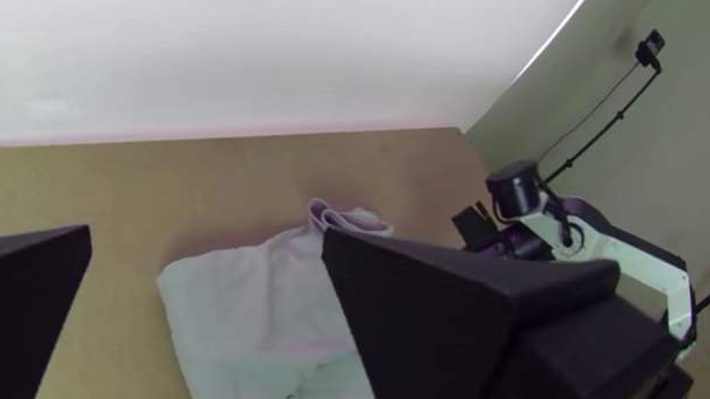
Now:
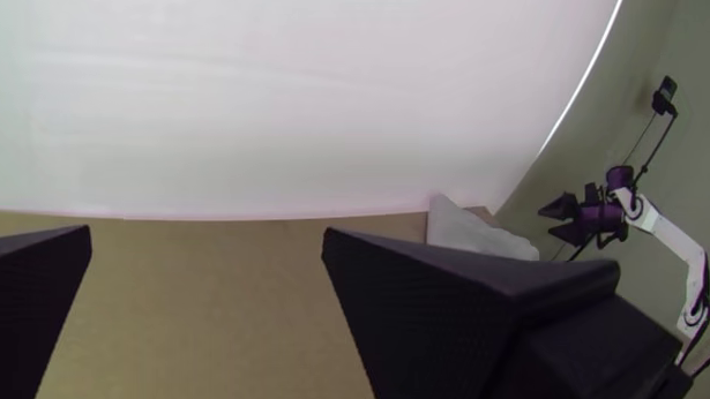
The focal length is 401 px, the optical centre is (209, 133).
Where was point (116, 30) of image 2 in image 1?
out of view
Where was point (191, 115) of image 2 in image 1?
[118, 19]
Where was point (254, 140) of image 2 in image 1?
[200, 46]
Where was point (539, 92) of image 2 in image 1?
[528, 16]
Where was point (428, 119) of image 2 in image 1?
[410, 30]
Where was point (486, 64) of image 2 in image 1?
out of view
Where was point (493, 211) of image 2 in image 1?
[464, 131]
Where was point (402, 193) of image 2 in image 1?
[371, 107]
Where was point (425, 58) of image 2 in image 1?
out of view
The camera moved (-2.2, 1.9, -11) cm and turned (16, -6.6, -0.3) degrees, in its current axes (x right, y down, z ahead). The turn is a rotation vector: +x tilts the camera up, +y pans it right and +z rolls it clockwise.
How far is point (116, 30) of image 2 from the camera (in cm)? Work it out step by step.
In image 1: out of view, so can't triangulate
Depth by eye ~ 42.6 cm
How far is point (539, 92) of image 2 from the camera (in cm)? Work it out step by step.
In image 1: (528, 16)
Lens distortion: too large to triangulate
Depth by eye ~ 69.5 cm
